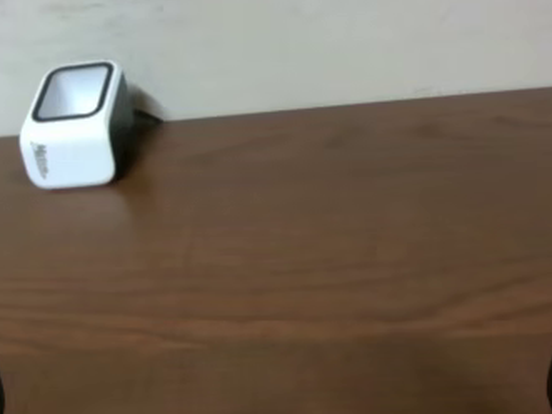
Is 900 mm more than the distance from the fingertips to the white cube scanner? Answer yes or no.

yes

